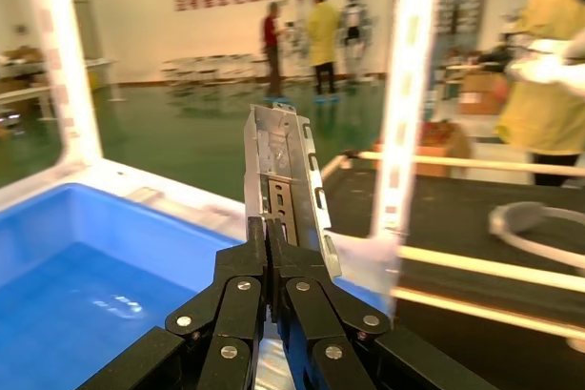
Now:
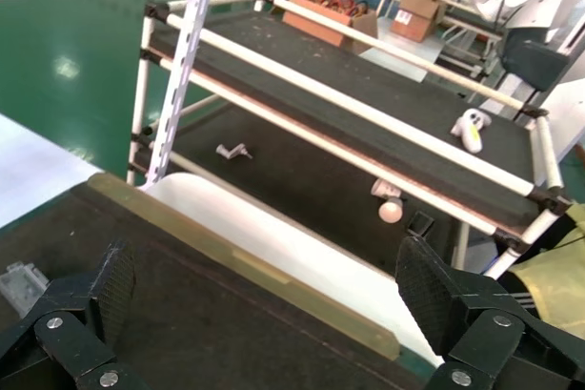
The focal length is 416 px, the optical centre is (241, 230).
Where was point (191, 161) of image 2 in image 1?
hidden
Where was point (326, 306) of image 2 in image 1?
out of view
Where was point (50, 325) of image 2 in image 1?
on the gripper
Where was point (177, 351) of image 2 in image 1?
out of view
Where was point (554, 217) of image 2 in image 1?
out of view
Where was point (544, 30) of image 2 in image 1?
out of view
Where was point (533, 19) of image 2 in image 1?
out of view
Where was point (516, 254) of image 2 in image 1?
out of view
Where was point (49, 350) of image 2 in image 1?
on the gripper
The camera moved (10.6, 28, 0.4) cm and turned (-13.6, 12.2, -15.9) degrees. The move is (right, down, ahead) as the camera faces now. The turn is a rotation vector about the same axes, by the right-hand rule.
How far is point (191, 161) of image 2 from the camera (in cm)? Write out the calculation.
Match in image 1: hidden, so can't triangulate
Depth by eye ≈ 126.7 cm
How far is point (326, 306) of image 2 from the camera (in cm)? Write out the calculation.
Match in image 1: out of view, so can't triangulate
Depth by eye ≈ 49.5 cm
